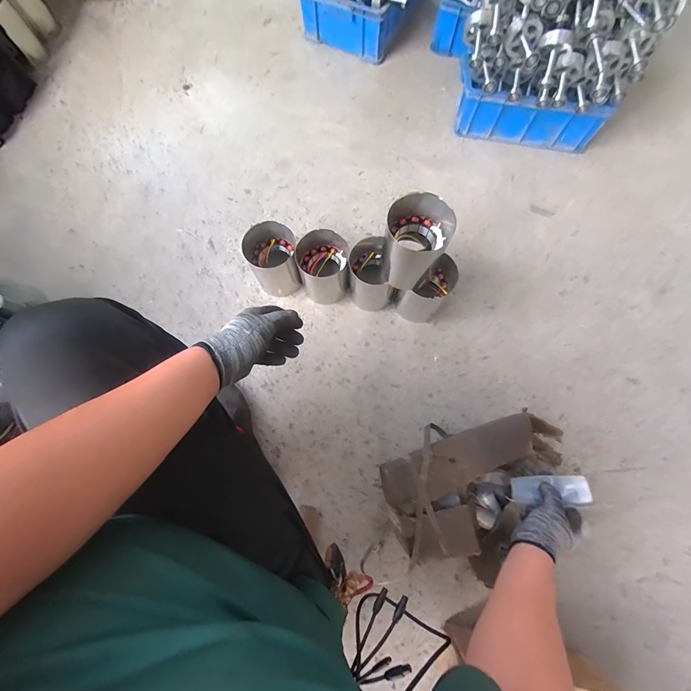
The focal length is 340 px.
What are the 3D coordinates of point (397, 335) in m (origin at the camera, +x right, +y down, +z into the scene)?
(0.133, -0.025, 0.874)

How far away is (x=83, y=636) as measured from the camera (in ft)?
0.757

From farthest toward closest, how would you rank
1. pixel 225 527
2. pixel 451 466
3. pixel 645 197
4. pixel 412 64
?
pixel 412 64
pixel 645 197
pixel 451 466
pixel 225 527

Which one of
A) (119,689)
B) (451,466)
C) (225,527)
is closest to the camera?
(119,689)

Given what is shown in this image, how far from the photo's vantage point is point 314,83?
3.590ft

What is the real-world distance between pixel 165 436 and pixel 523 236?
0.985m

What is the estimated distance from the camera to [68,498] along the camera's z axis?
26.0 centimetres

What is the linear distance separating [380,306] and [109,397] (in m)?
0.647

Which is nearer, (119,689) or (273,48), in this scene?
(119,689)

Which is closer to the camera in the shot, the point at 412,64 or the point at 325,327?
the point at 325,327

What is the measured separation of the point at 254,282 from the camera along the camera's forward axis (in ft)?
3.007

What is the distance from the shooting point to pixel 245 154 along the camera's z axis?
1012 millimetres

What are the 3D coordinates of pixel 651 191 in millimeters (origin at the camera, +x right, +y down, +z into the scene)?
(866, -435, 970)

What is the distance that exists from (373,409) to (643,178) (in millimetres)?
1027

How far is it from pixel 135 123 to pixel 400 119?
793mm

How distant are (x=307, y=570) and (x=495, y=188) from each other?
1028 mm

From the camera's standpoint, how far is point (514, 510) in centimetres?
68.9

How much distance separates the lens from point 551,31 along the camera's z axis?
2.551 ft

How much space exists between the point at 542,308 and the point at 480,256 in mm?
208

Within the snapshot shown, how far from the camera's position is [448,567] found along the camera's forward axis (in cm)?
73.0

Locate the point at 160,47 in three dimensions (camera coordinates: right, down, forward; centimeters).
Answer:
(-58.3, -94.1, 108.3)

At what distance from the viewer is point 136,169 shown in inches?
39.11

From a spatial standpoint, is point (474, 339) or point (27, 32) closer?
point (474, 339)
